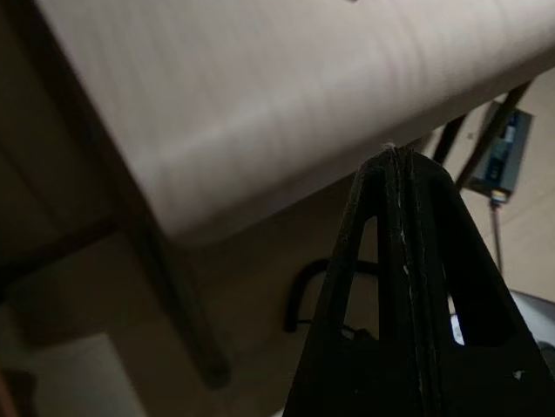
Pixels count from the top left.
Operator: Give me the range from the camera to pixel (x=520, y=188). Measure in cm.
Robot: That's 117.1 cm.
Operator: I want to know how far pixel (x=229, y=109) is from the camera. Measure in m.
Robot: About 0.302 m from the camera.
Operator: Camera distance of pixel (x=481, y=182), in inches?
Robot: 46.1 in or so.
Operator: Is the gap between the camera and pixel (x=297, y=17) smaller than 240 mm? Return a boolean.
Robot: False
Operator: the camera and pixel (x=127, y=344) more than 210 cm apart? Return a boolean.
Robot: False
